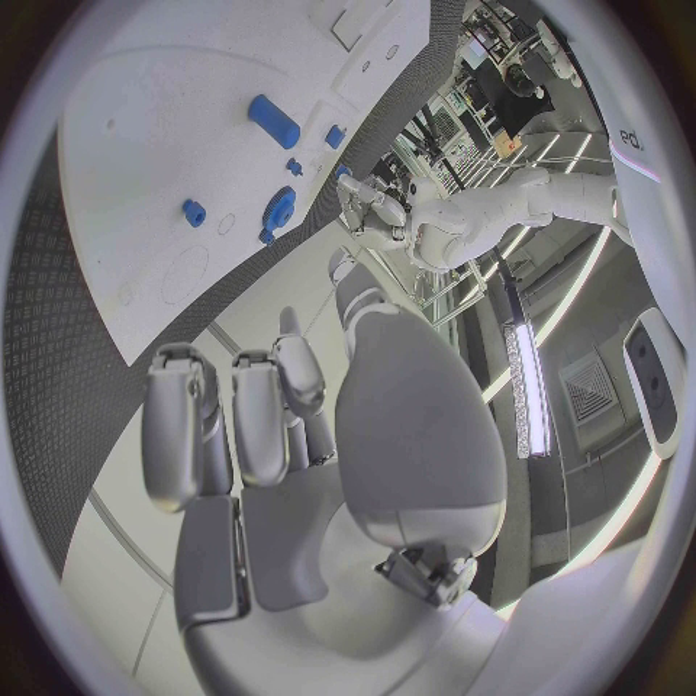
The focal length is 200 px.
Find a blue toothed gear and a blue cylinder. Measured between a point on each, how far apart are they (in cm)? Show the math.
Blue toothed gear: pixel (282, 206), depth ≈ 24.5 cm
Blue cylinder: pixel (283, 137), depth ≈ 9.6 cm
Difference in the image plane ≈ 7.0 cm
Depth difference = 24.5 − 9.6 = 14.9 cm
Straight-line distance = √(difference in the image plane² + depth difference²) = √(7.0² + 14.9²) = 16.5 cm
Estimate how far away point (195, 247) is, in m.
0.153
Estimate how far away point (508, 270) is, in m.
0.549
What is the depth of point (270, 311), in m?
1.148
